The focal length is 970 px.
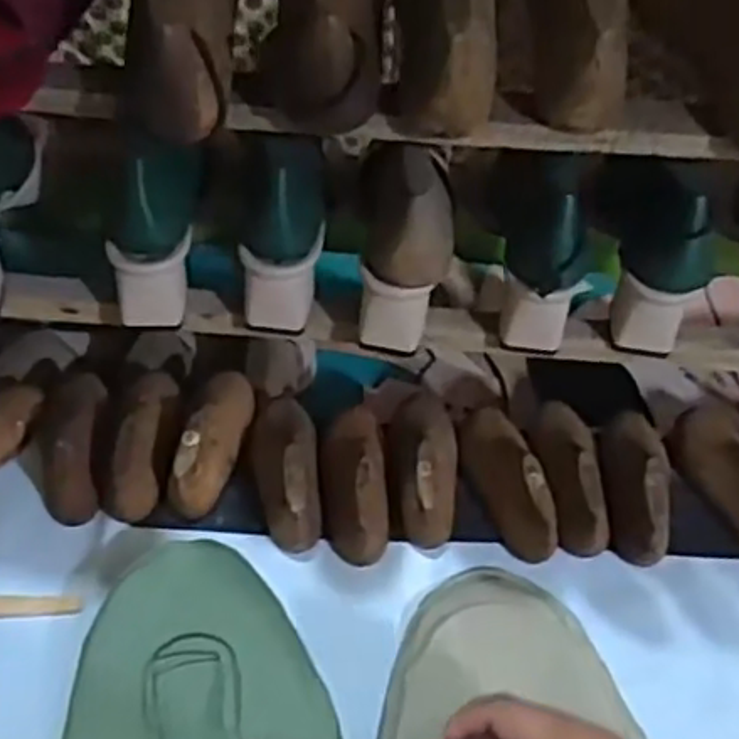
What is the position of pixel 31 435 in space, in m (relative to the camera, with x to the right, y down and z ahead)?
(-0.270, 0.052, 0.772)

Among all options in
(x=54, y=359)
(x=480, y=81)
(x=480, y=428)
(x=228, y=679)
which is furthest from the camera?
(x=54, y=359)

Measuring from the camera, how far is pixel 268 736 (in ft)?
1.98

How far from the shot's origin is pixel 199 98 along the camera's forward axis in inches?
21.05

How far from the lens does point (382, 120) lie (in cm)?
57.6

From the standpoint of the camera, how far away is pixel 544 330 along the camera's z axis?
0.71 metres

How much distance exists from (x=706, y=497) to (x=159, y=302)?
1.465ft

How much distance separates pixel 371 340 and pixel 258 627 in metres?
0.21

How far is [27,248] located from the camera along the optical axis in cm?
114.9

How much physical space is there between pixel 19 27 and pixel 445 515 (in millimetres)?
429

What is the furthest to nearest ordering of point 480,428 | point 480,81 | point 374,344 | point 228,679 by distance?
point 480,428
point 374,344
point 228,679
point 480,81

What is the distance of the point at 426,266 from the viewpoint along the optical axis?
2.143 feet

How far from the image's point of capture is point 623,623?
69.1 centimetres

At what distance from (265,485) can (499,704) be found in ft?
0.88

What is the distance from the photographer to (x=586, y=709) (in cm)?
62.3

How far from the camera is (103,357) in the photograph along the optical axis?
0.91 metres

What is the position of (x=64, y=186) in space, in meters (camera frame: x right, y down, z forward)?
(-0.359, -0.216, 1.143)

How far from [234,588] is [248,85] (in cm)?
33.1

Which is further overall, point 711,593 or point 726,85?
point 711,593

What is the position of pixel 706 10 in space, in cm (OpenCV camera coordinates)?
(20.5, -21.9, 59.6)

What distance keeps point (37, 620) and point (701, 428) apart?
52.6cm

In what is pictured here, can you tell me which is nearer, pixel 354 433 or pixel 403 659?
pixel 403 659

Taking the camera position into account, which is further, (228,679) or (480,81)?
(228,679)
